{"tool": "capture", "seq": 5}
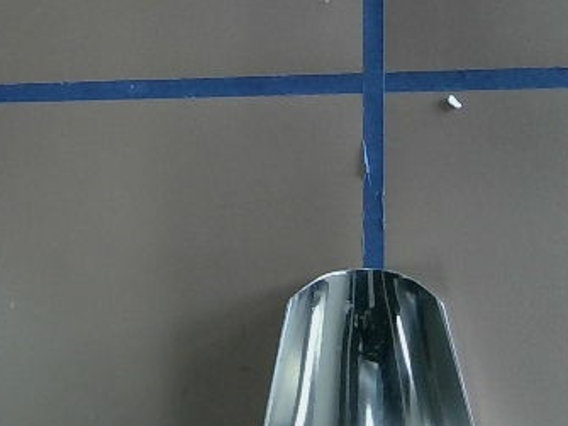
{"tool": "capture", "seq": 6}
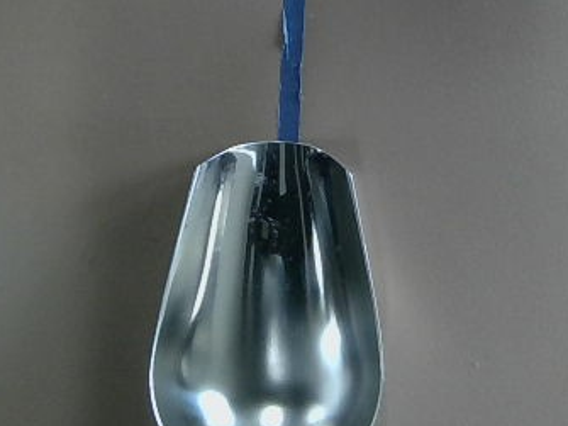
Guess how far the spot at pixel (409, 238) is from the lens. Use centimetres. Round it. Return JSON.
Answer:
{"result_cm": 36}
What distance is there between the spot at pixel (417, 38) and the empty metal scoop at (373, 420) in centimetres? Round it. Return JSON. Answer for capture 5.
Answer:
{"result_cm": 18}
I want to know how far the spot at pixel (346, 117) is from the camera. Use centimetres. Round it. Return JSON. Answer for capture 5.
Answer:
{"result_cm": 38}
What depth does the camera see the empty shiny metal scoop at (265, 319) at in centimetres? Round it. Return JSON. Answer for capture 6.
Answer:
{"result_cm": 34}
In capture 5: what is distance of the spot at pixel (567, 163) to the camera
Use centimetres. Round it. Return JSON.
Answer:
{"result_cm": 36}
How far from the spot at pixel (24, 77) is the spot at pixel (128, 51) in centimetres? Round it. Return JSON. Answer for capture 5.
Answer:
{"result_cm": 6}
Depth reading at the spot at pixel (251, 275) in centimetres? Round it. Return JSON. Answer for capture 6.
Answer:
{"result_cm": 34}
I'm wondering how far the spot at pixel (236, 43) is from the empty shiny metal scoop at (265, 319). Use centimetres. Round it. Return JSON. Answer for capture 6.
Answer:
{"result_cm": 13}
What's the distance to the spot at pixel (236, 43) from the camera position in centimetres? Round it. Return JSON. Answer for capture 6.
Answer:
{"result_cm": 36}
